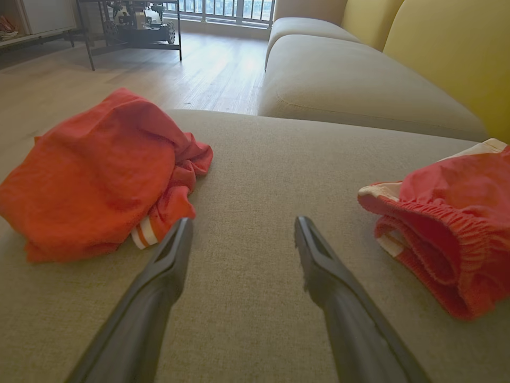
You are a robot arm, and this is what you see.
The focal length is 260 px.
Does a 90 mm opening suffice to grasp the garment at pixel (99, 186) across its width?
no
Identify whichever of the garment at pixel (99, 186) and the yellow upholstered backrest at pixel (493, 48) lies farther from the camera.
the yellow upholstered backrest
